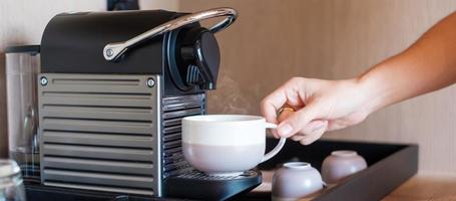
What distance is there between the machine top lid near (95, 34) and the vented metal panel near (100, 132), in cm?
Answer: 11.8
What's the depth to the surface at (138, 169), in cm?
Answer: 116.5
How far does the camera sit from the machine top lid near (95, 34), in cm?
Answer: 117.7
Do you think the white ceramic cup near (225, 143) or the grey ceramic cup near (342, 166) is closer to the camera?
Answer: white ceramic cup
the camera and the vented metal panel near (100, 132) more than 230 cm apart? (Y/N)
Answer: N
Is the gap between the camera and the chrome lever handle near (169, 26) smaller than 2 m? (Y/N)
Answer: Y
